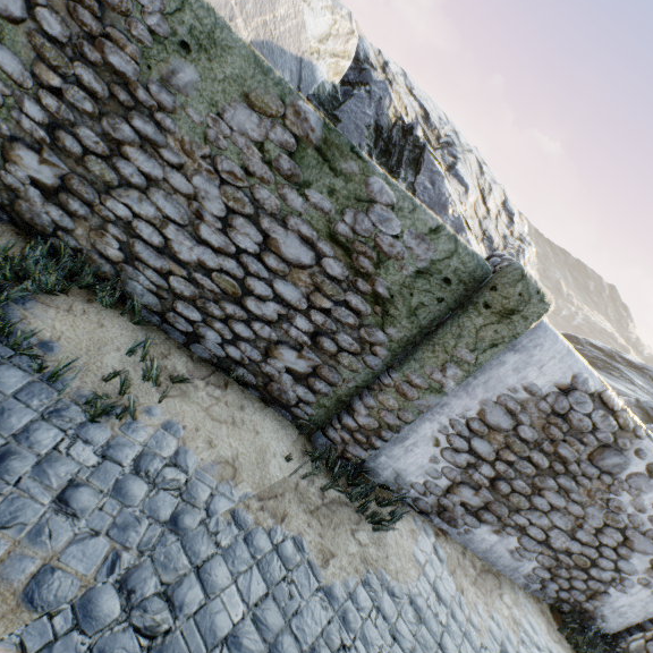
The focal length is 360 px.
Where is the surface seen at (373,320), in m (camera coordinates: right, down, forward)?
(0.53, -0.07, 4.03)

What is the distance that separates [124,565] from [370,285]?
10.1 feet

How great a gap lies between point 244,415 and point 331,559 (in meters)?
1.75

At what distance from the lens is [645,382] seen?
19406mm

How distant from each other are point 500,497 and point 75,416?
5.09 m

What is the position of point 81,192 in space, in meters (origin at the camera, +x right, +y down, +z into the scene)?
(-2.49, -1.37, 3.76)

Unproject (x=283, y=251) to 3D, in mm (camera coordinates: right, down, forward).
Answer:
(-438, -795, 3815)

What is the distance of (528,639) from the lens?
4.88 metres

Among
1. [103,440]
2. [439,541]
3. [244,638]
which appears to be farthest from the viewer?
[439,541]

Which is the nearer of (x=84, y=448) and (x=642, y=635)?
(x=84, y=448)

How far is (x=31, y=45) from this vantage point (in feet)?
10.7

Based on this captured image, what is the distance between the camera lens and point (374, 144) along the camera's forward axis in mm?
6092

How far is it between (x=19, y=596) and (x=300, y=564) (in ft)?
6.86

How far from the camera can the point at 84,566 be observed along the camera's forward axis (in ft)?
7.91

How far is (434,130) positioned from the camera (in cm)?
1204

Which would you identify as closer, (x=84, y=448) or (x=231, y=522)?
(x=84, y=448)

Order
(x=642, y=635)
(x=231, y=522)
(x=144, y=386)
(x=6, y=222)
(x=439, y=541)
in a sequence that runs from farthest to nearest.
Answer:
(x=642, y=635), (x=439, y=541), (x=6, y=222), (x=144, y=386), (x=231, y=522)

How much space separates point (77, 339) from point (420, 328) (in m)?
3.44

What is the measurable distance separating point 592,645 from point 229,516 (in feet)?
20.0

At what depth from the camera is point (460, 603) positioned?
4491 mm

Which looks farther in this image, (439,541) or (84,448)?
(439,541)

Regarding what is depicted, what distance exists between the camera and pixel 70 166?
12.0 feet

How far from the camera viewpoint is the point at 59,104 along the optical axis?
11.3 feet
